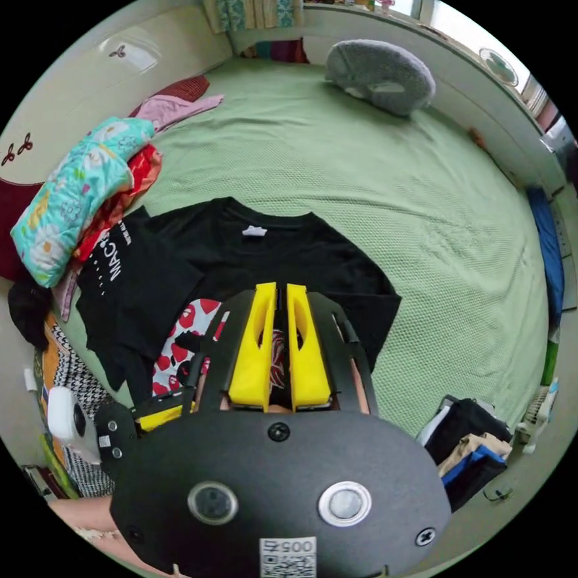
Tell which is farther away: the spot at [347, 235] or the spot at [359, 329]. The spot at [347, 235]
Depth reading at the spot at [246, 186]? 35.4 centimeters
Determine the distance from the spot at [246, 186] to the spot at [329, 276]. 26.0 centimeters
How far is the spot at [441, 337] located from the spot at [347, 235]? 28.1 centimeters
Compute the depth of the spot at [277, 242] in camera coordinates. 32.0 centimeters
